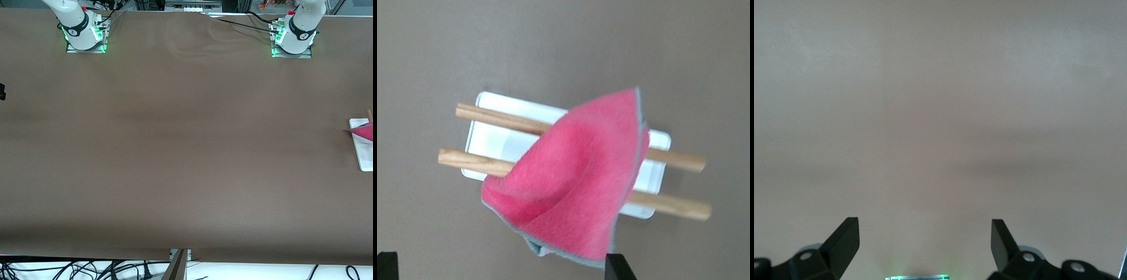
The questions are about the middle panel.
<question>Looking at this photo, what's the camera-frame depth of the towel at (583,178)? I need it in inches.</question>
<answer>10.9in</answer>
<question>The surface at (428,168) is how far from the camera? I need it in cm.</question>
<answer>41.2cm</answer>
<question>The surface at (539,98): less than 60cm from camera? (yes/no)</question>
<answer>yes</answer>
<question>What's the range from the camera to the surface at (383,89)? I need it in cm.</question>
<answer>40.3cm</answer>
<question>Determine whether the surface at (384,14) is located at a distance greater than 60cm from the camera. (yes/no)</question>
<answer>no</answer>
